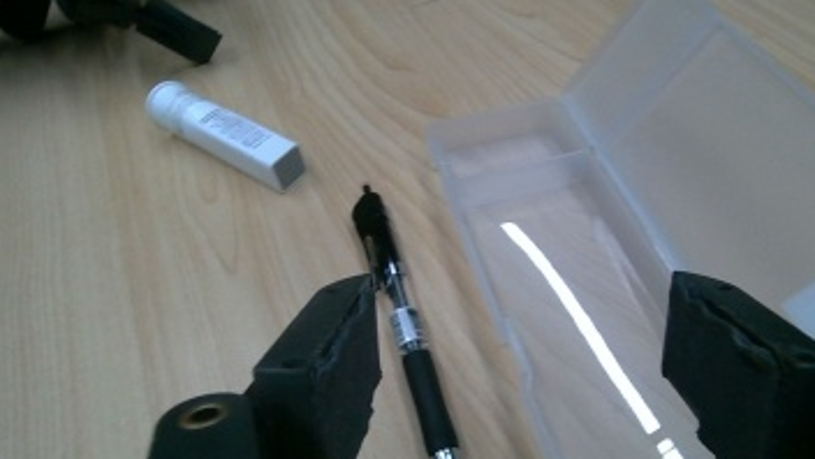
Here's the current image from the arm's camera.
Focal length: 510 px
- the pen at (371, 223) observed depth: 223 millimetres
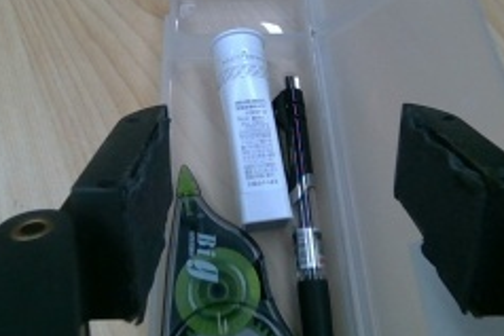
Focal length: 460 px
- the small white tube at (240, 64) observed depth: 211 millimetres
